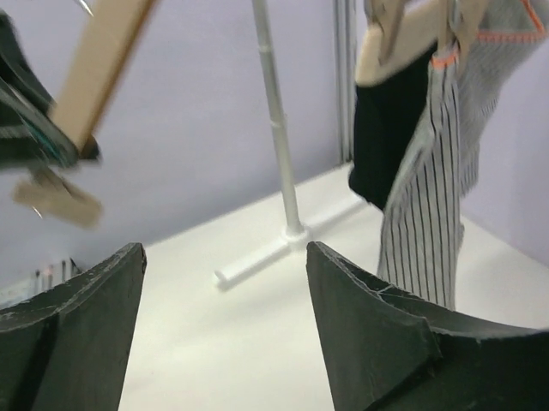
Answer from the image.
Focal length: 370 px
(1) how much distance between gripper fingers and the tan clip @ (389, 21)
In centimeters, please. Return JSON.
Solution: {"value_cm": 18.6}
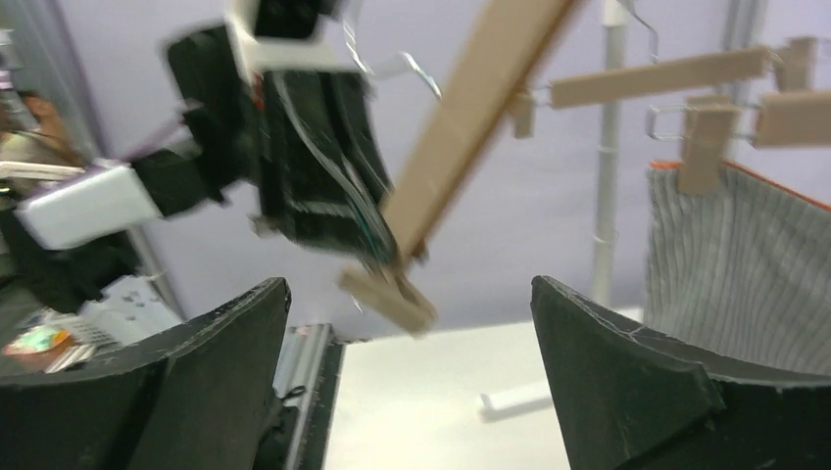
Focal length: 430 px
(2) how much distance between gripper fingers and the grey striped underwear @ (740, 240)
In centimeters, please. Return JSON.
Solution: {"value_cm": 23.2}
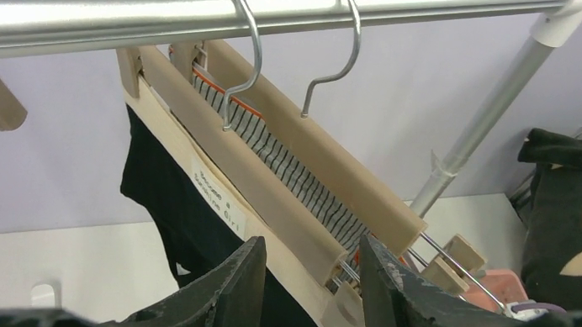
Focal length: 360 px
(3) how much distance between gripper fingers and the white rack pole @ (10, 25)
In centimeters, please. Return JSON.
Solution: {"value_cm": 12.4}
